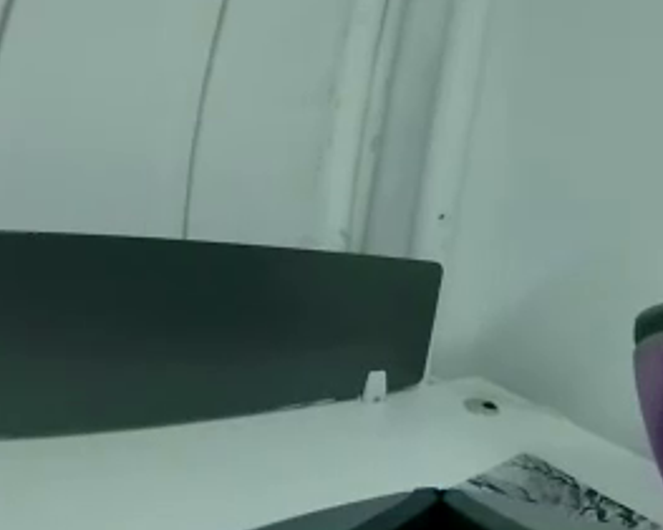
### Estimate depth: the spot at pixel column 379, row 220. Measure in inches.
29.0 inches

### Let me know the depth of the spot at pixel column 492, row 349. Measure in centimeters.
76.8 centimeters

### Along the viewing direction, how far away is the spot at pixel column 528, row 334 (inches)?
27.3 inches

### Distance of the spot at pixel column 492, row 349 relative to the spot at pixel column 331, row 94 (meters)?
0.609 meters

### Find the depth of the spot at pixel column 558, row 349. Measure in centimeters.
63.4 centimeters

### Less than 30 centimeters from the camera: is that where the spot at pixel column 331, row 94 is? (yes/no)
No

